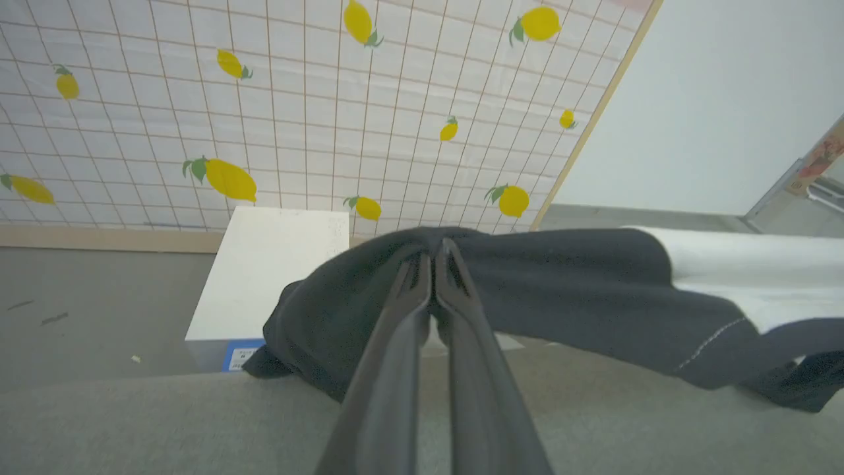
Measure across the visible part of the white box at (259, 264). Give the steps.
Real size ≈ 31.8 cm
Edges: (187, 349), (306, 210)
Size in the image = √((306 - 187)² + (349 - 210)²) = 183 px
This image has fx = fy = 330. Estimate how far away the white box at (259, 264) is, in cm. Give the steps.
Depth = focal length × real size / size in the image = 330 × 31.8 / 183 = 57.3 cm
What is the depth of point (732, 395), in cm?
28.6
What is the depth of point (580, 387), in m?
0.269
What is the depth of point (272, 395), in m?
0.225
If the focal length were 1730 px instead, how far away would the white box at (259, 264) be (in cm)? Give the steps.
Depth = focal length × real size / size in the image = 1730 × 31.8 / 183 = 300.6 cm
